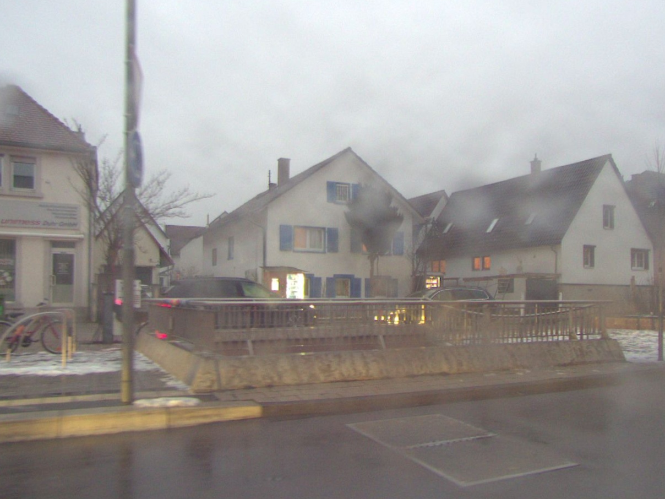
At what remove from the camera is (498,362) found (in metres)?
8.47

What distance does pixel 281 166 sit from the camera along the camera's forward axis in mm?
30854

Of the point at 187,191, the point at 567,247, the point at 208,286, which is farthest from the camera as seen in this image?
the point at 567,247

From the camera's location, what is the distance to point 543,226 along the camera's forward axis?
110 ft

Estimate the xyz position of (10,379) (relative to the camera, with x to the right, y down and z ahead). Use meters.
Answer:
(-4.40, 1.70, 7.16)

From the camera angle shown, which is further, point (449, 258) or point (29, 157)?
point (449, 258)

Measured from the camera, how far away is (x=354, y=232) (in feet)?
82.1

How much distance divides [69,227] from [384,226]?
1317 cm

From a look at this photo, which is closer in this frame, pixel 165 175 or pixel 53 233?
pixel 165 175

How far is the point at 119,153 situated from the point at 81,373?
342 cm

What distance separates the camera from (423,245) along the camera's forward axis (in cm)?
2715

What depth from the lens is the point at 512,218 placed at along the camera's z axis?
1446 inches

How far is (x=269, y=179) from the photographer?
1442 inches

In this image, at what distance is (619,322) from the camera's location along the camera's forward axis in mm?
19162

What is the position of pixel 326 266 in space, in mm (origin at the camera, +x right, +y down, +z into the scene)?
(-336, 816, 26117)

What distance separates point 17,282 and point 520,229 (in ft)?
93.2

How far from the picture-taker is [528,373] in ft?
27.1

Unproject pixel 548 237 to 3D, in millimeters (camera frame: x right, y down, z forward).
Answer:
(12633, -666, 32468)

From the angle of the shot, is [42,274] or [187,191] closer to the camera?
[187,191]

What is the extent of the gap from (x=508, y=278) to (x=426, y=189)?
1750cm

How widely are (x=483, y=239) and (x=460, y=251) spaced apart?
7.66 ft

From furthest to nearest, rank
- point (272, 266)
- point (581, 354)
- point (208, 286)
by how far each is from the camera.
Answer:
point (272, 266)
point (208, 286)
point (581, 354)

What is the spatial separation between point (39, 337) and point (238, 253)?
1827cm
